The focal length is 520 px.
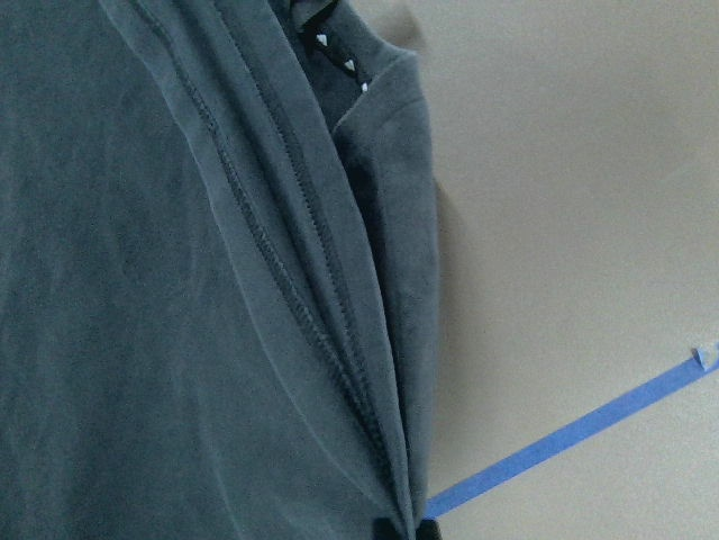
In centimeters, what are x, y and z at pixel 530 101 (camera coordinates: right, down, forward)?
(7.8, -7.6, 23.8)

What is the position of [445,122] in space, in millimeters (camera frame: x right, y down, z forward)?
(40, -69, 245)

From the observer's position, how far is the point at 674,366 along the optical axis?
0.237 meters

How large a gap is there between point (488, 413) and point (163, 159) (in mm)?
201

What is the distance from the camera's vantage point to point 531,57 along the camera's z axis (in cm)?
23.6

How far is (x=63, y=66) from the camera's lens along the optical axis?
0.263 metres

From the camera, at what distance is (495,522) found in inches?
10.15

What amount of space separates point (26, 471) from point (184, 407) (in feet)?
0.329

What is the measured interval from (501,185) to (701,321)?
10.8cm

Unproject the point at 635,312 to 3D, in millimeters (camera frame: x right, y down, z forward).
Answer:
(126, 20, 238)

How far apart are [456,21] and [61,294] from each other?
23.8 centimetres

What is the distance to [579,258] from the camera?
24.1cm

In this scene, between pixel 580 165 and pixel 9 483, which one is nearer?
pixel 580 165

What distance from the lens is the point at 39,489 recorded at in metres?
0.273

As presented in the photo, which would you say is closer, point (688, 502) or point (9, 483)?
point (688, 502)

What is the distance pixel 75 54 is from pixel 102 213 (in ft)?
0.264

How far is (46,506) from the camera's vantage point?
0.274 meters

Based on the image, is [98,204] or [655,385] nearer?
[655,385]

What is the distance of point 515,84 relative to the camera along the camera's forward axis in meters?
0.238

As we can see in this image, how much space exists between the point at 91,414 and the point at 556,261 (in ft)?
0.802

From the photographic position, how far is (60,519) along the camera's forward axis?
0.274 meters
